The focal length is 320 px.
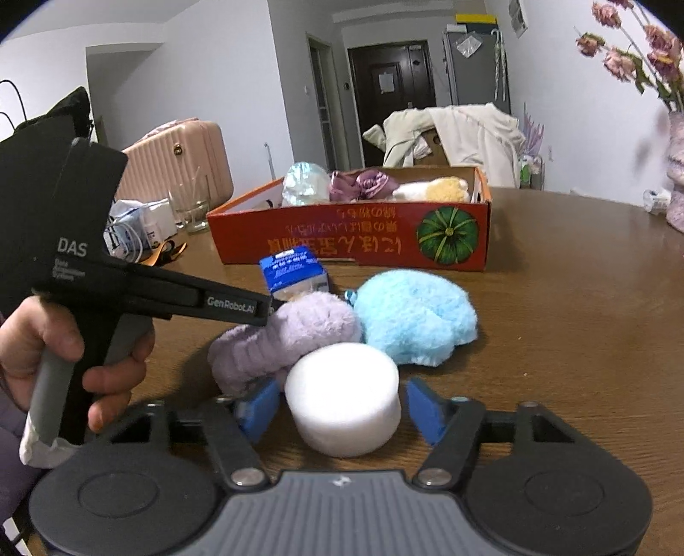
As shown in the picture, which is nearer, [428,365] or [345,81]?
[428,365]

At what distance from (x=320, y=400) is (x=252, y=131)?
306.4 cm

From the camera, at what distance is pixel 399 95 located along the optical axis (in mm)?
3779

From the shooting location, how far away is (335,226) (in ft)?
1.022

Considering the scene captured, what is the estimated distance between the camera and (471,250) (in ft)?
0.909

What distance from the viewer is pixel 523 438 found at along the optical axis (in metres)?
0.065

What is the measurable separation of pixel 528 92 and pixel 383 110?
2901 millimetres

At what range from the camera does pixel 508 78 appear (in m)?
1.963

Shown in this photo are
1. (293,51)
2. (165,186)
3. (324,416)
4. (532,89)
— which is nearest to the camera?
(324,416)

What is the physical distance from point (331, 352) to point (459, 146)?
1075 millimetres

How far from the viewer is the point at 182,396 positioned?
0.203m

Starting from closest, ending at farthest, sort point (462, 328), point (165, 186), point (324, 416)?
point (324, 416)
point (462, 328)
point (165, 186)

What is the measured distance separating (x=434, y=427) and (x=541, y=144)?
2143mm

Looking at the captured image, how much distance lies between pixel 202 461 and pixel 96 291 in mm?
103

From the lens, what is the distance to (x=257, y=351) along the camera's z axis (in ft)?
0.592

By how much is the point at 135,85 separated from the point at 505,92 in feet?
13.047

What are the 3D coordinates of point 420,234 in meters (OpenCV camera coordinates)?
(0.072, -0.069, 0.286)

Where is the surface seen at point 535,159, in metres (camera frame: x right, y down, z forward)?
(1.219, -0.951, 1.590)

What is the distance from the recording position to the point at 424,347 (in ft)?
0.599

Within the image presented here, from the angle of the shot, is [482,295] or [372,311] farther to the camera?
[482,295]

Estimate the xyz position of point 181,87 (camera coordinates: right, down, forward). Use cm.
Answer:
(-168.2, -229.7, 238.2)

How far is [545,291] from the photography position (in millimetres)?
246

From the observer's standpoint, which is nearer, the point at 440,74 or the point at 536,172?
the point at 536,172
